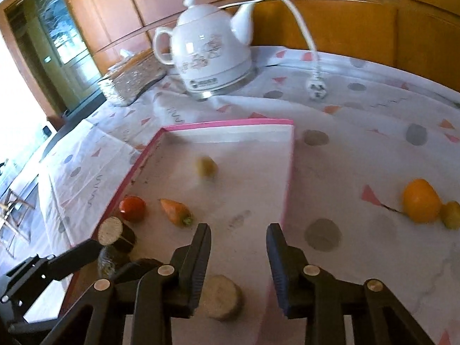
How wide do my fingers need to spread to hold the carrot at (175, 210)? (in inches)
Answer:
Close to 0.9 inches.
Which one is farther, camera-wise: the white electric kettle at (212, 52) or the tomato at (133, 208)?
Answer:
The farther one is the white electric kettle.
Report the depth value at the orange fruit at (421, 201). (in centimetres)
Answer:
About 13.2 centimetres from the camera.
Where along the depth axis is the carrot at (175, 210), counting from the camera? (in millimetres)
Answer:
Around 194 millimetres.
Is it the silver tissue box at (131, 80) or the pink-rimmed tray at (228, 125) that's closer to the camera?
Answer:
It's the pink-rimmed tray.
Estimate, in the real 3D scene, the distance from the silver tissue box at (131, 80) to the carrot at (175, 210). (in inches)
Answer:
Looks like 17.7 inches.
